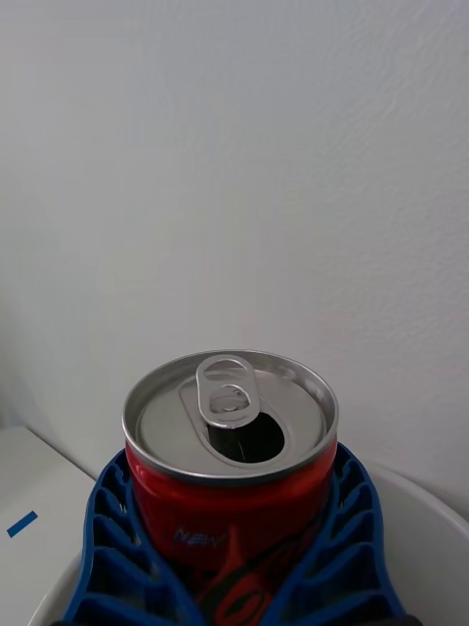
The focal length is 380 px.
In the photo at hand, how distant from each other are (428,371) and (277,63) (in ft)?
0.48

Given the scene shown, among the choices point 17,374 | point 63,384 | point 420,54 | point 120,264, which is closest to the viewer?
point 420,54

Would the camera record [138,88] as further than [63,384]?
No

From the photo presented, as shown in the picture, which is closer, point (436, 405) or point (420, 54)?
point (420, 54)

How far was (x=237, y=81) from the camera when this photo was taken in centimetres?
16.7

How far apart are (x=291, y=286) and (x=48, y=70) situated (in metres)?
0.21

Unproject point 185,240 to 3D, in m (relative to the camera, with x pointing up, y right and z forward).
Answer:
(0.044, -0.029, 0.228)

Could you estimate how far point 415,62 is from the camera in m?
0.12

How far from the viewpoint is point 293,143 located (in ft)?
0.54

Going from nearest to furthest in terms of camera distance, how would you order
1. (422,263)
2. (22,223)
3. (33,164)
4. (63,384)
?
(422,263) → (33,164) → (22,223) → (63,384)

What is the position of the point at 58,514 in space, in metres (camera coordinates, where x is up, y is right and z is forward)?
(-0.273, -0.238, 0.517)

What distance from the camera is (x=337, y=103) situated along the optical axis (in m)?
0.15

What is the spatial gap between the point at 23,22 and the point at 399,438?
1.089 ft

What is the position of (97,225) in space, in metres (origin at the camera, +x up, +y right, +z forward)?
(0.065, -0.100, 0.280)

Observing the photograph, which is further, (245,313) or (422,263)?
(245,313)

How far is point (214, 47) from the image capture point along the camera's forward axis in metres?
0.17

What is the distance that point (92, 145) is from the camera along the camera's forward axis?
0.807 ft

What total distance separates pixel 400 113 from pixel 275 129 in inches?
2.05

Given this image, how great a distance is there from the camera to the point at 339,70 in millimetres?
140

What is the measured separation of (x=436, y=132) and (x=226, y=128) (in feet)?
0.30

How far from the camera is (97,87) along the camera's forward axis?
0.727 feet

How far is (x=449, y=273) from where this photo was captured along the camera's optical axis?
0.15 meters

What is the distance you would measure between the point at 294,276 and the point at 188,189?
7.7 centimetres
